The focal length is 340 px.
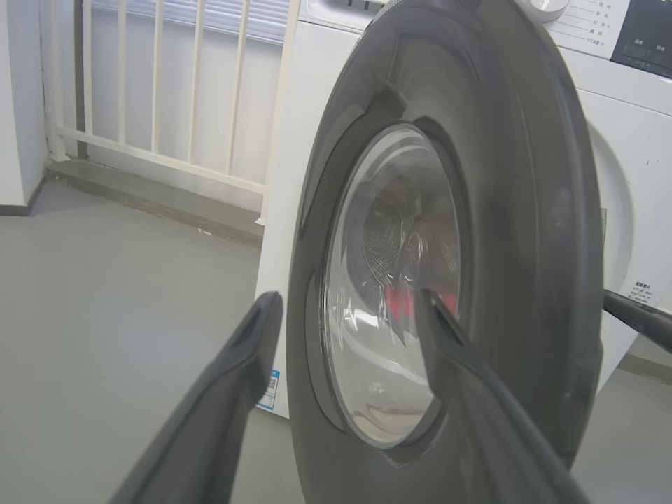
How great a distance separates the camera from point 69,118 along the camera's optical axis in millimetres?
1465

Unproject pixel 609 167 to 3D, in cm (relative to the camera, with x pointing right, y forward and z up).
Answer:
(34.2, 40.6, 10.6)

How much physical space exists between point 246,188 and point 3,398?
0.95m

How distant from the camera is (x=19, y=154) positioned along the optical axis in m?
1.24

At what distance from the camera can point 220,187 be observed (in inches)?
58.59

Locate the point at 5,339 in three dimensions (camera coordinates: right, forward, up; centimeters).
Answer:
(-75.3, 77.1, -20.1)

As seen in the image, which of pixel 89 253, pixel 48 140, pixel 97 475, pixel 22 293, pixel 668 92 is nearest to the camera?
pixel 668 92

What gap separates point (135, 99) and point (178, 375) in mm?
1149

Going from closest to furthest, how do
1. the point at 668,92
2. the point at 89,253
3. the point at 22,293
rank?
the point at 668,92, the point at 22,293, the point at 89,253

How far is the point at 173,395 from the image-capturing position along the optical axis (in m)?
0.72

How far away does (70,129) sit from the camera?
1485 millimetres

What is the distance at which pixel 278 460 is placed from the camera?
0.64 m

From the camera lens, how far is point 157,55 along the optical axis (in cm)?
124.0

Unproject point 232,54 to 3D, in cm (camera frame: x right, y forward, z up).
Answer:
(-36.0, 117.0, 68.8)

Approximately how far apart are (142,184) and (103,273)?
605 mm

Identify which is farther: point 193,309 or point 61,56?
point 61,56

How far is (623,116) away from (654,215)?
0.13 metres

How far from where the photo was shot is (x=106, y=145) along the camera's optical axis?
1.47 m

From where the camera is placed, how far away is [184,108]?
1311 millimetres

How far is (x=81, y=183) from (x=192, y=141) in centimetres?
62.9

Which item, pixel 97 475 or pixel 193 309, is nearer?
pixel 97 475

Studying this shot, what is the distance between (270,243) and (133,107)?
1231 mm
